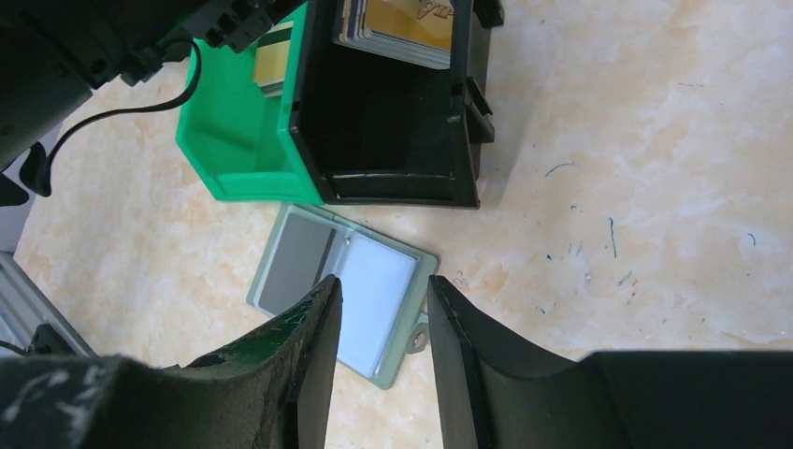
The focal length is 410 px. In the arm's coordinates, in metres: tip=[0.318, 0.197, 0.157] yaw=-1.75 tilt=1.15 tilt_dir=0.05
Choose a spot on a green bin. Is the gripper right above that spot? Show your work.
Green bin: at (235, 142)
Where the gripper would land: (484, 300)
Gap right in the image ≈ -0.204 m
Gap up in the image ≈ 0.137 m
Image right, in the arm's axes = (cos(yaw), sin(yaw)) = (cos(-1.75), sin(-1.75)) = (-0.178, -0.984)
Image up, in the arm's axes = (-sin(yaw), cos(yaw)) = (0.984, -0.178)
Move = gap right × image right + gap up × image up = -0.204 × (-0.178, -0.984) + 0.137 × (0.984, -0.178) = (0.171, 0.176) m
New position = tip + move = (0.318, 0.197) + (0.171, 0.176) = (0.489, 0.373) m
Length of the move = √(0.171² + 0.176²) = 0.245 m
Lined up (within 0.02 m)? 0.245 ≥ 0.02, so no
